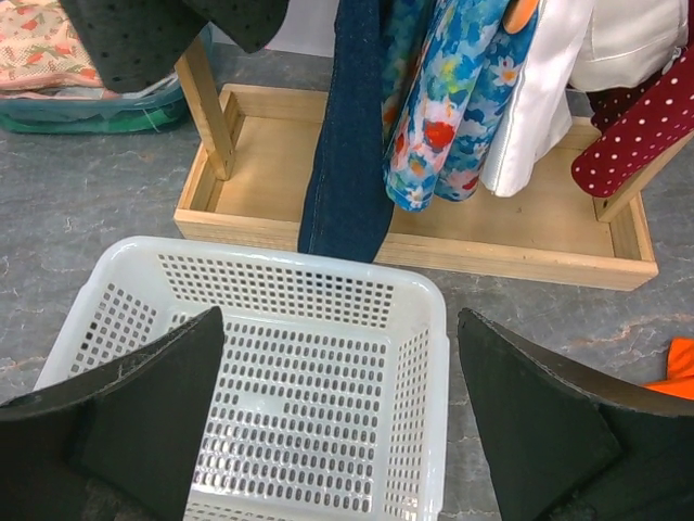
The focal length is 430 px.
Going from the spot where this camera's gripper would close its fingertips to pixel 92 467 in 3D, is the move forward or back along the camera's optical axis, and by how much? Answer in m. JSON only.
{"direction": "back", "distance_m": 0.077}

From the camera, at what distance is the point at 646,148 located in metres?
0.296

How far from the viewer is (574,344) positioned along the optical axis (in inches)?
19.30

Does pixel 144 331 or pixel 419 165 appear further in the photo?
pixel 144 331

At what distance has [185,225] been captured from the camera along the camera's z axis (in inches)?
20.09

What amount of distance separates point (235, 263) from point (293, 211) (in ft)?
0.514

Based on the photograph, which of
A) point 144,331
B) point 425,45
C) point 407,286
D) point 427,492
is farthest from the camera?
point 144,331

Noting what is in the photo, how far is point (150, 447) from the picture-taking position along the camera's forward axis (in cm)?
9.3

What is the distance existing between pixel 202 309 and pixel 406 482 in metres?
0.293

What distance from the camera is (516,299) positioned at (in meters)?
0.515

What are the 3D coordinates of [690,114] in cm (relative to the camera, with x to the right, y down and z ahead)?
(22.5, -9.6, 27.4)

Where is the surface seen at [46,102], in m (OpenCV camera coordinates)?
(-0.406, -0.215, 0.569)

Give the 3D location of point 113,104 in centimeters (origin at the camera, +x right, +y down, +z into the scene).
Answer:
(-31.2, -21.1, 56.6)

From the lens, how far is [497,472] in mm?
113

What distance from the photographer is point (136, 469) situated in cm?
8.7

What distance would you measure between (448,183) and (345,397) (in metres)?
0.256

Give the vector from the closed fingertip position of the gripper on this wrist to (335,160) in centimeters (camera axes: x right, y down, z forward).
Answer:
(-0.4, -8.9, 13.5)

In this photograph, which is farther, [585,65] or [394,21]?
[585,65]

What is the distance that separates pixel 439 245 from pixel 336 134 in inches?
10.29

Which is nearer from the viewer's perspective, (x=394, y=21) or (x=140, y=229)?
(x=394, y=21)

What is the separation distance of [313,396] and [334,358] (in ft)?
0.153

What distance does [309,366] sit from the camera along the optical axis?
0.473m

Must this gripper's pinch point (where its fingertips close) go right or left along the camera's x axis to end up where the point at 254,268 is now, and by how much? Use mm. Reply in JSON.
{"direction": "left", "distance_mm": 91}

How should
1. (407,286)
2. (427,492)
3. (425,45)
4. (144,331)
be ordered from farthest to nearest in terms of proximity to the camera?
(144,331), (407,286), (427,492), (425,45)

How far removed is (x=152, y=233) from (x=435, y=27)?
18.20 inches

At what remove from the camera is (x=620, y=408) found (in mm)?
65

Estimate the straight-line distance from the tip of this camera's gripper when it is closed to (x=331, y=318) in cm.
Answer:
33.6
